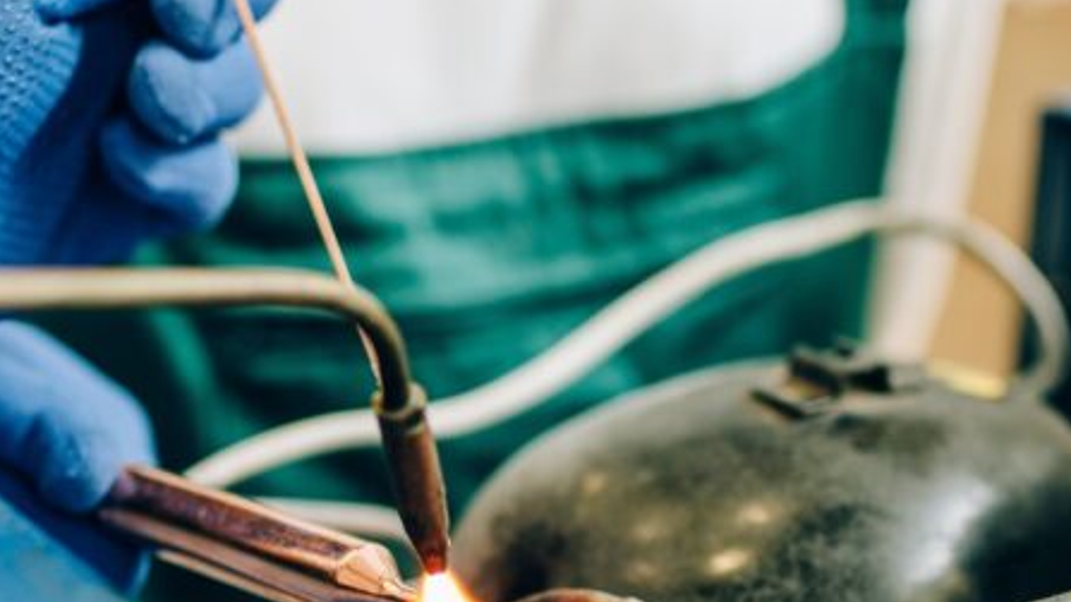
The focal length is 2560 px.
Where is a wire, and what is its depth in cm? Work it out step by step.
Location: (667, 305)
Edges: (197, 468), (1014, 248)
Apparent size = √((1014 − 197)² + (468 − 248)²) = 846 px
Actual size ≈ 28.1 cm
Distance = focal length × actual size ÷ apparent size = 2560 × 28.1 ÷ 846 = 85.0 cm
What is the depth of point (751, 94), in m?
0.96
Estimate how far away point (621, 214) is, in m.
0.95
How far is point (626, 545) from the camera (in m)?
0.61
